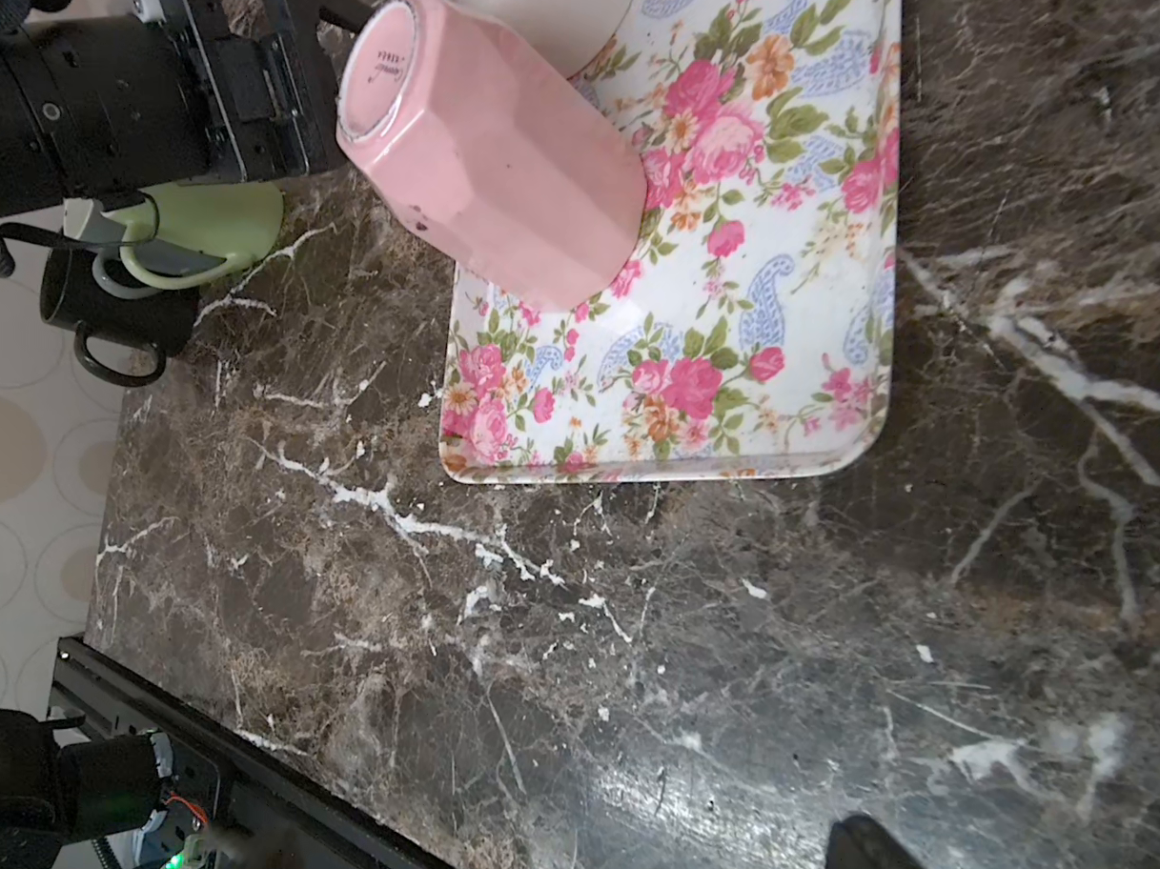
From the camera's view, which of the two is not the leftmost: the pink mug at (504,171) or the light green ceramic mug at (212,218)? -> The pink mug.
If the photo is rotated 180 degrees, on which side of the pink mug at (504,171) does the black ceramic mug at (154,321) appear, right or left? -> Right.
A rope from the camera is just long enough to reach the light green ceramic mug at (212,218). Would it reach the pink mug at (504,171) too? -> Yes.
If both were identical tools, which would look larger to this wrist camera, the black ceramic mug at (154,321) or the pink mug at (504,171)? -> The pink mug.
